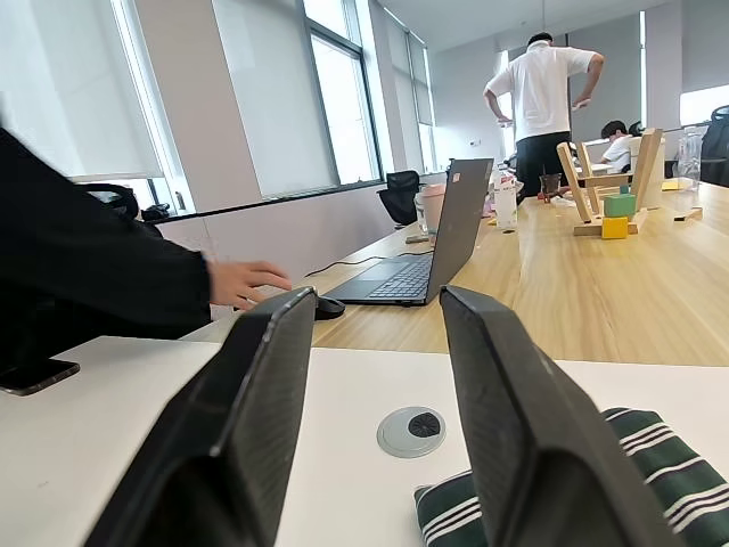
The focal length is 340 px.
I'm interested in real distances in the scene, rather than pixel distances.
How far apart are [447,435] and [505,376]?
23.9cm

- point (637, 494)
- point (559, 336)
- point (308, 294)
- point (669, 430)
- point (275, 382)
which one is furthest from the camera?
point (559, 336)

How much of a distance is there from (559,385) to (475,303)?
2.4 cm

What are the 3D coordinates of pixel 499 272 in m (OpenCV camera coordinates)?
(0.250, -0.028, 0.669)

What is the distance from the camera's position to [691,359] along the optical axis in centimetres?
31.4

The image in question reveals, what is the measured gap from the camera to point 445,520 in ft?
0.573

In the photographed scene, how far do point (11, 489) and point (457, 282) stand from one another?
0.646m

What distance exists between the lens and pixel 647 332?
0.372 meters

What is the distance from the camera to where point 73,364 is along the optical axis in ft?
1.874

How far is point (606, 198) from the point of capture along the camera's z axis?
2.521 feet

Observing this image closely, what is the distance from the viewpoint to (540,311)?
46.3 centimetres

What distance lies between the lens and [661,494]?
15.7 cm

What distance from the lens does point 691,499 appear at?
0.151 m

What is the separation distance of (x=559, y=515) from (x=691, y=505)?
161 mm

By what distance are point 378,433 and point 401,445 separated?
0.023 m

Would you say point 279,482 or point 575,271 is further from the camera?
point 575,271

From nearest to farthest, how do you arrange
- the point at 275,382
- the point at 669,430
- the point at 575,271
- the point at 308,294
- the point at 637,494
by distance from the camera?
the point at 637,494
the point at 275,382
the point at 308,294
the point at 669,430
the point at 575,271

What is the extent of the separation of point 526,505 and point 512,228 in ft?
3.742

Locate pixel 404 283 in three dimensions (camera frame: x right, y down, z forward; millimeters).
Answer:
(70, -9, 690)

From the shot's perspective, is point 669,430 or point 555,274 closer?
point 669,430

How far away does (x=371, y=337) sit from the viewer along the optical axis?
48.6cm

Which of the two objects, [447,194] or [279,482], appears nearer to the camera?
[279,482]

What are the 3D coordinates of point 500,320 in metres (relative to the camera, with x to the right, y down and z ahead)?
(0.027, 0.007, 0.071)
